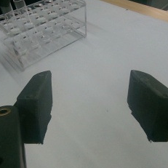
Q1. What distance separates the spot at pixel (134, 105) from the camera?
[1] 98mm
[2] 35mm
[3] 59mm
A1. 1

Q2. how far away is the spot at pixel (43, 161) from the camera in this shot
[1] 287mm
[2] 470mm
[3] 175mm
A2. 3

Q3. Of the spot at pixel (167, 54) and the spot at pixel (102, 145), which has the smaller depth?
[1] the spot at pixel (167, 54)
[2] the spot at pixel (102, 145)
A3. 2

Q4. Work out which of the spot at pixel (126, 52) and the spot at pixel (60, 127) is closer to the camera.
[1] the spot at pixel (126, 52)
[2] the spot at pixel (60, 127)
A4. 2

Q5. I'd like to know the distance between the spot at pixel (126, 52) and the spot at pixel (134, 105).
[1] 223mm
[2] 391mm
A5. 1

